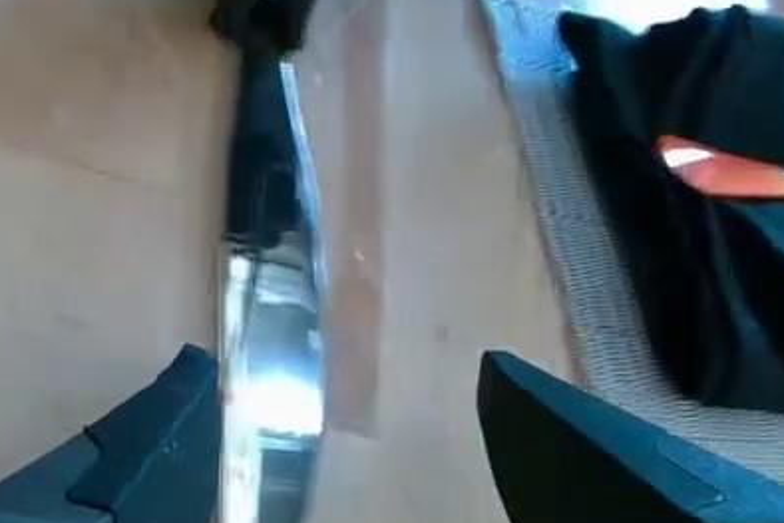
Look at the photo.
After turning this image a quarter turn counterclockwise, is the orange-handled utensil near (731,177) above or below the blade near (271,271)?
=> Above.
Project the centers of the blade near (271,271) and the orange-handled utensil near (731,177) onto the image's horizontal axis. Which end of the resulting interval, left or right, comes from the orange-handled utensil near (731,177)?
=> Right.
